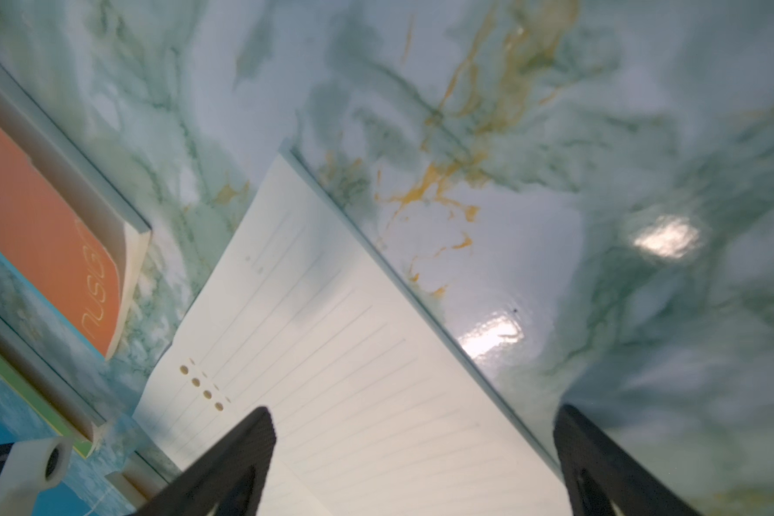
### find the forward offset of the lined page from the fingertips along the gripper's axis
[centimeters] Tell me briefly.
About 3.3 cm, forward only.

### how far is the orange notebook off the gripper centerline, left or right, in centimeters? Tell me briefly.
18.2 cm left.

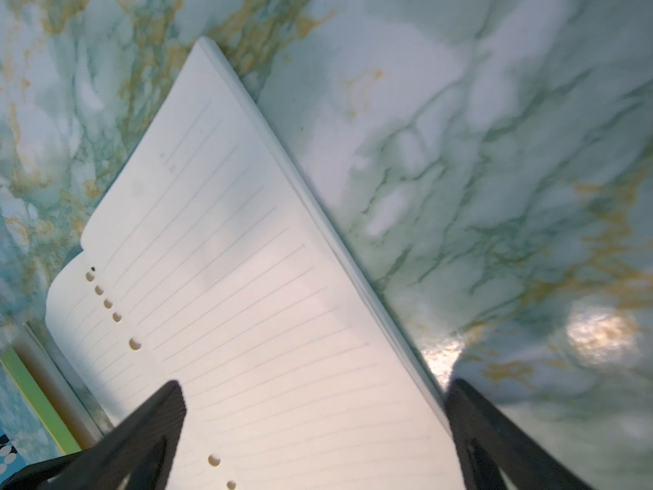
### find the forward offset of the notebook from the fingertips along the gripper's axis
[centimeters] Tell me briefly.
About 4.3 cm, forward only.

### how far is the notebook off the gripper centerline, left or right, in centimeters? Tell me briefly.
4.3 cm left.

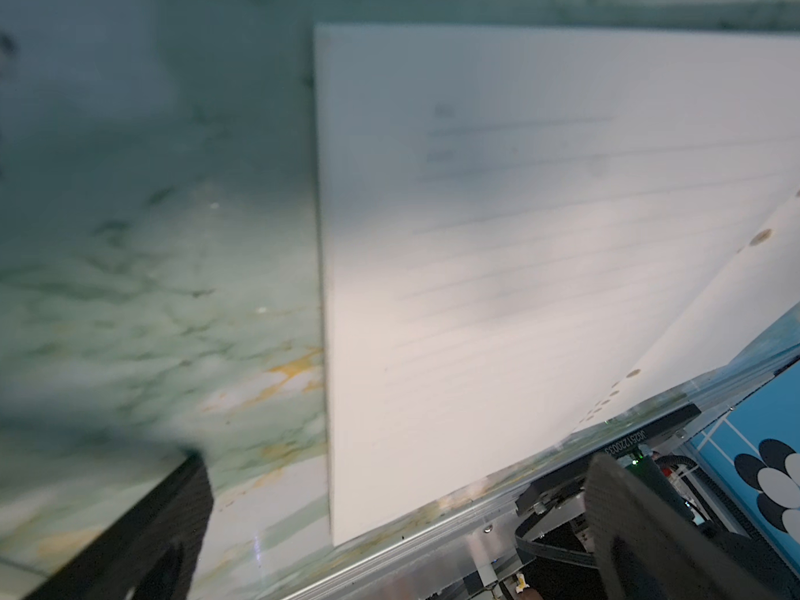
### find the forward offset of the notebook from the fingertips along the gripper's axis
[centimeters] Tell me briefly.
About 1.6 cm, forward only.

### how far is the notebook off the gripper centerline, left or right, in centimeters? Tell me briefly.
4.3 cm right.

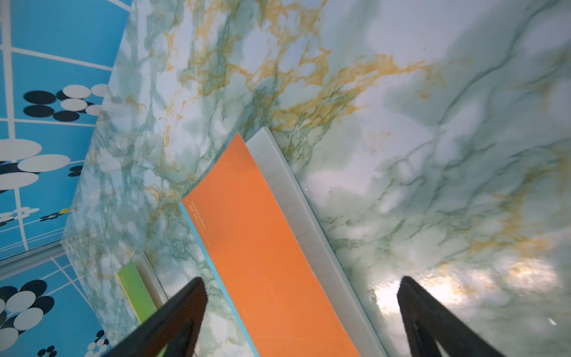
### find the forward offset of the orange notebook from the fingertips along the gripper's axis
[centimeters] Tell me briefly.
About 4.0 cm, forward only.

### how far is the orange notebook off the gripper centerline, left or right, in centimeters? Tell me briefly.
0.5 cm left.

